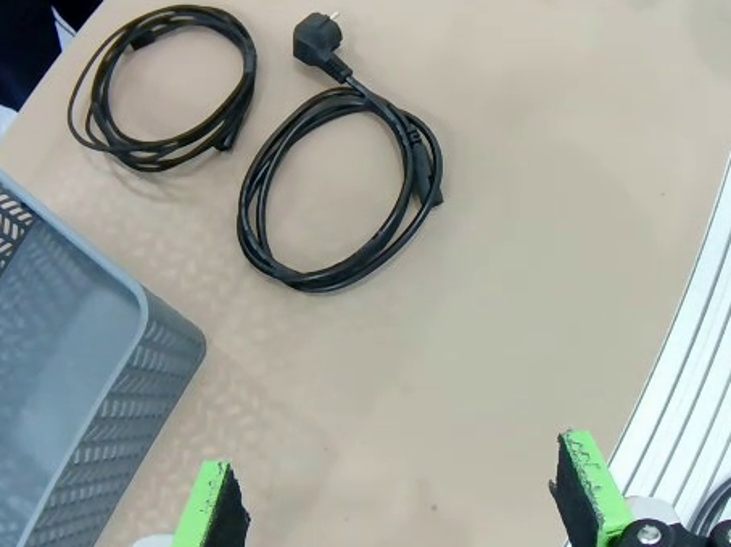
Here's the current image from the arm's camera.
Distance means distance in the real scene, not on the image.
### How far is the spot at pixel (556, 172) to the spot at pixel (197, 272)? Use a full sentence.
Taking depth into account, the spot at pixel (556, 172) and the spot at pixel (197, 272) are 28.8 centimeters apart.

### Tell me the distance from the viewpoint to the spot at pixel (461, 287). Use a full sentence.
Looking through the camera, the spot at pixel (461, 287) is about 41.8 centimeters away.

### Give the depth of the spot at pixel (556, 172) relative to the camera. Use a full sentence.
Along the camera's viewing axis, the spot at pixel (556, 172) is 43.3 centimeters out.

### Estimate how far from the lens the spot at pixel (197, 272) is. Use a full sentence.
The spot at pixel (197, 272) has a depth from the camera of 43.4 centimeters.

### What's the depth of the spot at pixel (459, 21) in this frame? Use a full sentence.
The estimated depth of the spot at pixel (459, 21) from the camera is 47.0 centimeters.

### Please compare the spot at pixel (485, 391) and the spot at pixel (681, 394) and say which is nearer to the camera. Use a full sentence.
Of the spot at pixel (681, 394) and the spot at pixel (485, 391), the one nearer the lens is the spot at pixel (485, 391).

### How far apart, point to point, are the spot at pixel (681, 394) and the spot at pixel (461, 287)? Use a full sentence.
The 3D distance between the spot at pixel (681, 394) and the spot at pixel (461, 287) comes to 29.8 centimeters.

